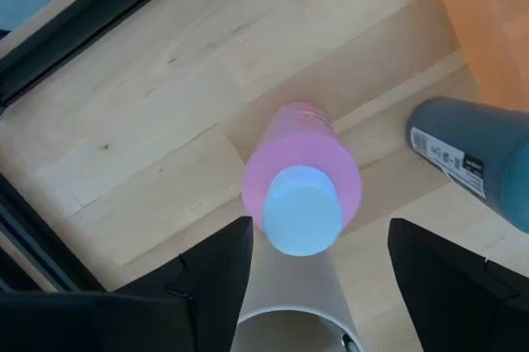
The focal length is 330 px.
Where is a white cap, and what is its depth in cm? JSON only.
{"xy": [302, 193], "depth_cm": 10.3}
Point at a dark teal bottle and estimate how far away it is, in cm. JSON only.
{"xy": [508, 161], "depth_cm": 13.4}
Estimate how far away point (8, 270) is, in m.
0.300
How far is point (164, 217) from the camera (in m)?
0.289
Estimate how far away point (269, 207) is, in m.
0.105
